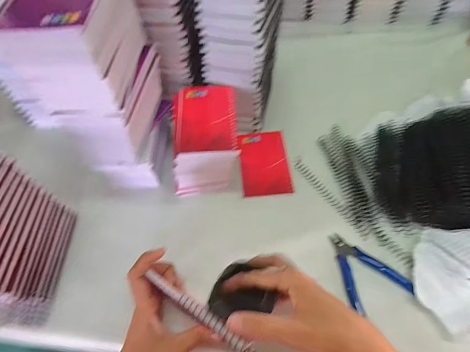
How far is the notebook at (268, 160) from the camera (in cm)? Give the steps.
Edge pixels: (260, 132), (267, 195)
True size: about 10.8 cm
Apparent size = sqrt((267 - 260)^2 + (195 - 132)^2) = 63 px
Focal length: about 290 px
Depth = focal length * true size / apparent size = 290 * 10.8 / 63 = 49.7 cm
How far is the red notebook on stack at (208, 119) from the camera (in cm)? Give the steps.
Edge pixels: (205, 85), (205, 151)
True size: about 9.6 cm
Apparent size = 151 - 85 = 66 px
Depth = focal length * true size / apparent size = 290 * 9.6 / 66 = 42.2 cm
